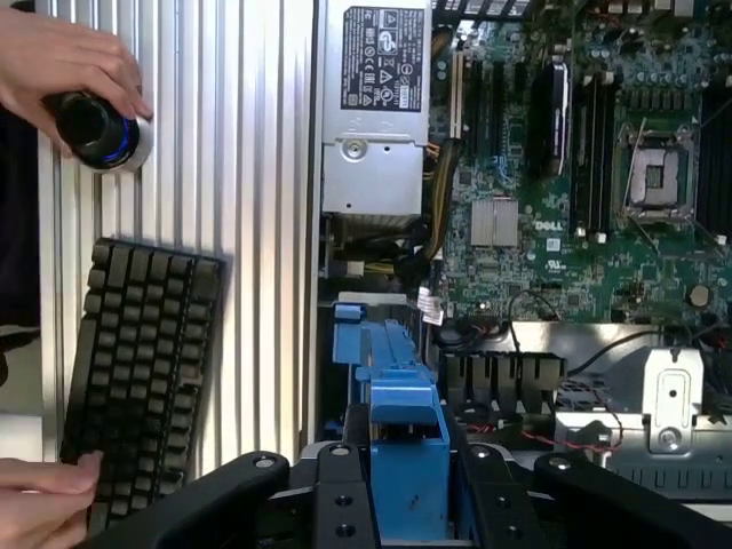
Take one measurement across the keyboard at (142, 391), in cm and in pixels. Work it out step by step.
Physical span ≈ 12.1 cm
Edge pixels: (72, 380), (199, 401)
Apparent span = sqrt((199 - 72)^2 + (401 - 380)^2) = 129 px
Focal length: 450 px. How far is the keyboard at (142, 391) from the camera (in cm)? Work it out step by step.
Distance = focal length * physical span / apparent span = 450 * 12.1 / 129 = 42.2 cm
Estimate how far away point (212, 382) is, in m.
0.462
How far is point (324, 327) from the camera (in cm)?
30.3
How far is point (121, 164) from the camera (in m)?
0.427
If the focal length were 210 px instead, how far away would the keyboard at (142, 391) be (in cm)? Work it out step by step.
Distance = focal length * physical span / apparent span = 210 * 12.1 / 129 = 19.7 cm
